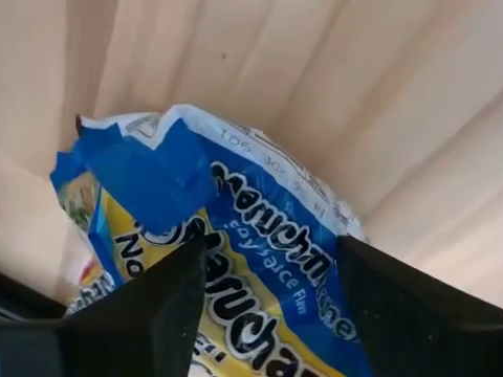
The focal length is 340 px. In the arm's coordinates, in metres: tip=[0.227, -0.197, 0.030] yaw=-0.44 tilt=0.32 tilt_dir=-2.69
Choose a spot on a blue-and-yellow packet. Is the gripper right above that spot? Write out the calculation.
Blue-and-yellow packet: at (224, 261)
Spot straight below the gripper: (275, 248)
Gap right in the picture ≈ -0.014 m
Gap up in the picture ≈ 0.002 m
Picture right, in the arm's axes = (cos(yaw), sin(yaw)) = (cos(-0.44), sin(-0.44)) = (0.905, -0.426)
Picture up, in the arm's axes = (-sin(yaw), cos(yaw)) = (0.426, 0.905)
Move = gap right * picture right + gap up * picture up = -0.014 * (0.905, -0.426) + 0.002 * (0.426, 0.905) = (-0.012, 0.008) m
Goal = tip + move = (0.227, -0.197) + (-0.012, 0.008) = (0.215, -0.189) m
Length of the move = sqrt((-0.012)^2 + 0.008^2) = 0.014 m
Lined up (within 0.02 m)? 0.014 < 0.02, so yes
